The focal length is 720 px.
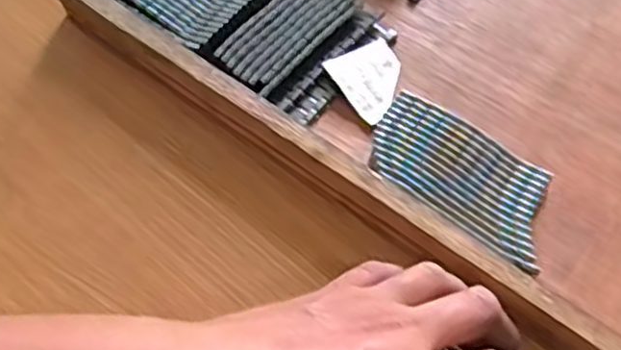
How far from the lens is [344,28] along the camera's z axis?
379 millimetres

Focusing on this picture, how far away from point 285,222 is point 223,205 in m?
0.032

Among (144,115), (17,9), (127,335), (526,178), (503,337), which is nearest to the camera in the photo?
(127,335)

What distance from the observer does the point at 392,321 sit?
0.269m

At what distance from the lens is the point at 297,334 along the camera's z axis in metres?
0.257

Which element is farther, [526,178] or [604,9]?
[604,9]

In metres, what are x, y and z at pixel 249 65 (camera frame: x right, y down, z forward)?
(-0.031, -0.055, 0.361)

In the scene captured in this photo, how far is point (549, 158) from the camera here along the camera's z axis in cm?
35.4

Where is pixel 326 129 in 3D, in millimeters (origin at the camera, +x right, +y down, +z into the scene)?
(8, -23, 362)

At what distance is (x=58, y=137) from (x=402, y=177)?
17.6 centimetres

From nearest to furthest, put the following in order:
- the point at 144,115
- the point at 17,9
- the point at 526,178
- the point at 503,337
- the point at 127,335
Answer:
1. the point at 127,335
2. the point at 503,337
3. the point at 526,178
4. the point at 144,115
5. the point at 17,9

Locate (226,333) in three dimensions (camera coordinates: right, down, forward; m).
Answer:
(-0.029, 0.055, 0.252)

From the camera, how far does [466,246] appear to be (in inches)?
12.40

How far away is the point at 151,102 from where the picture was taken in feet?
1.192

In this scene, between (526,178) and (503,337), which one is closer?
(503,337)

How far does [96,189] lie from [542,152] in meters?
0.221

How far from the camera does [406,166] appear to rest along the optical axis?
1.100 ft

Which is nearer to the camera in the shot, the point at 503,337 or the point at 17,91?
the point at 503,337

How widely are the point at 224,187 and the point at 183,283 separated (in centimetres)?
5.0

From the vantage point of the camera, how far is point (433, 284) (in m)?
0.289

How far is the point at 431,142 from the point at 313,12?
9.7 cm

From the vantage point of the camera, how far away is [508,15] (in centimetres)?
39.6

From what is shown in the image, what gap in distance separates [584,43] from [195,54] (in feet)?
0.679
